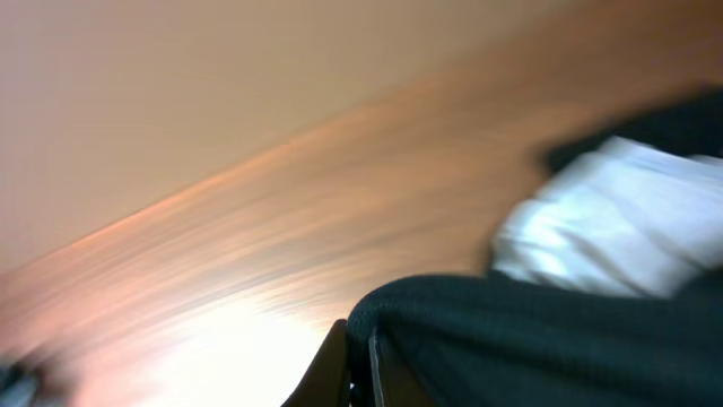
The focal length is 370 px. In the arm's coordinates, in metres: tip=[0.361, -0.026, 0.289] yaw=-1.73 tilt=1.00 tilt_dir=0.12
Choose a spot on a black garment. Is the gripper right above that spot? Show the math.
Black garment: pixel (542, 338)
Going straight down, the gripper lands at: (485, 391)
Gap right in the picture ~ 0.056 m
Gap up in the picture ~ 0.039 m
Picture right, in the arm's axes = (cos(yaw), sin(yaw)) = (cos(-1.73), sin(-1.73)) = (-0.159, -0.987)
Picture up, in the arm's axes = (-sin(yaw), cos(yaw)) = (0.987, -0.159)
Move = gap right * picture right + gap up * picture up = 0.056 * (-0.159, -0.987) + 0.039 * (0.987, -0.159) = (0.030, -0.061) m
Goal = tip + move = (0.361, -0.026) + (0.030, -0.061) = (0.391, -0.087) m
Length of the move = sqrt(0.030**2 + (-0.061)**2) = 0.068 m
Lined up (within 0.02 m)? 0.068 >= 0.02, so no
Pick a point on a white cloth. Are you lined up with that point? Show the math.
White cloth: pixel (611, 221)
Going straight down, the gripper lands at: (485, 391)
Gap right in the picture ~ 0.135 m
Gap up in the picture ~ 0.136 m
Picture right, in the arm's axes = (cos(yaw), sin(yaw)) = (cos(-1.73), sin(-1.73)) = (-0.159, -0.987)
Picture up, in the arm's axes = (-sin(yaw), cos(yaw)) = (0.987, -0.159)
Move = gap right * picture right + gap up * picture up = 0.135 * (-0.159, -0.987) + 0.136 * (0.987, -0.159) = (0.113, -0.155) m
Goal = tip + move = (0.361, -0.026) + (0.113, -0.155) = (0.474, -0.181) m
Length of the move = sqrt(0.113**2 + (-0.155)**2) = 0.192 m
Lined up (within 0.02 m)? 0.192 >= 0.02, so no
